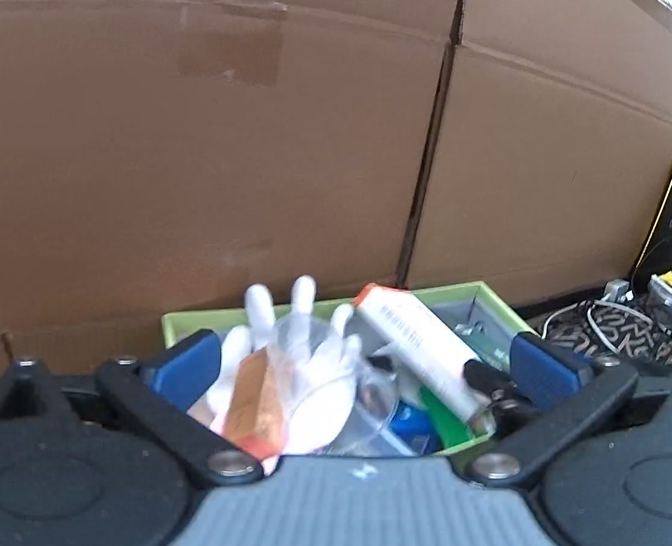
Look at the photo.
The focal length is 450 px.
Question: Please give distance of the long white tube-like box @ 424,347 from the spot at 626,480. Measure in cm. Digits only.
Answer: 22.8

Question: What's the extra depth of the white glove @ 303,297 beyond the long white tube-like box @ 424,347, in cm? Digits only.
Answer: 4.9

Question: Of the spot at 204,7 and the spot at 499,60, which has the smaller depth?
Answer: spot at 204,7

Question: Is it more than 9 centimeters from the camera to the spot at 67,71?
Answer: Yes

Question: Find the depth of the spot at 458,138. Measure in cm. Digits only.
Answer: 35.7

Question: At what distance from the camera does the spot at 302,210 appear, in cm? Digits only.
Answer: 32.6

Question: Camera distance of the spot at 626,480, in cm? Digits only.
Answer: 5.1

